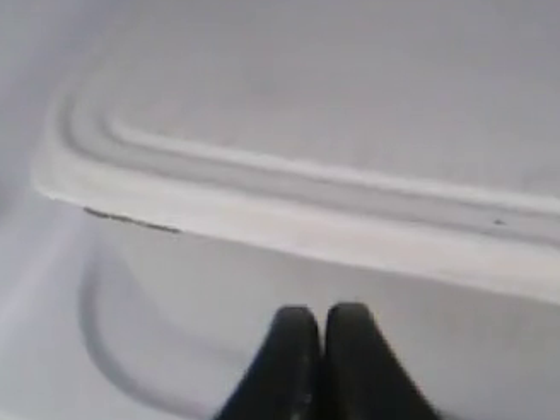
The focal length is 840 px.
What's the depth to the spot at (154, 161), in mm?
178 mm
Kindly provide the distance between the spot at (43, 219) and the spot at (154, 161). (in mm)
103 mm
What's the depth to the spot at (180, 338), in mm?
234 mm
Need the closer of the white plastic container @ (499, 91) and the spot at (9, 306) to the camera.
the white plastic container @ (499, 91)
does the spot at (43, 219) sit closer to the lens than the spot at (420, 186) does
Return a boolean.
false
Compare the spot at (419, 130) with the spot at (424, 402): which one is closer to the camera?
the spot at (424, 402)
I want to know how far the spot at (424, 402) is from the white plastic container @ (499, 91). (in mm)
98 mm
